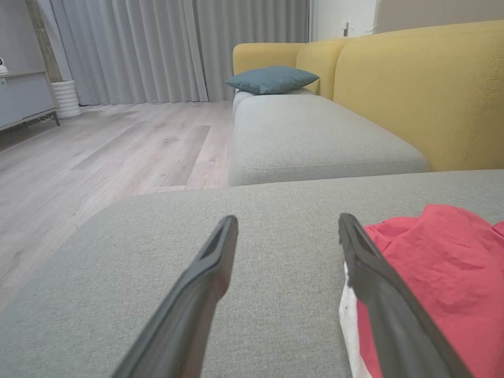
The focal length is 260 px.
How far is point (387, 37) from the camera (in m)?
1.045
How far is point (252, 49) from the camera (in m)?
2.585
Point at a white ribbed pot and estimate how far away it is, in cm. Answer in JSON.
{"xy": [63, 88], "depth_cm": 252.7}
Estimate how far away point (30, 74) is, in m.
2.048
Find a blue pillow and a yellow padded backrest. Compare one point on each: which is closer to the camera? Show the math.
Blue pillow: pixel (278, 79), depth ≈ 163.7 cm
Yellow padded backrest: pixel (467, 87), depth ≈ 62.7 cm
Compare the depths: 62.7 < 163.7
Closer to the camera: yellow padded backrest
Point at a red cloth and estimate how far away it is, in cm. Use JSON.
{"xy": [497, 276], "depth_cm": 19.8}
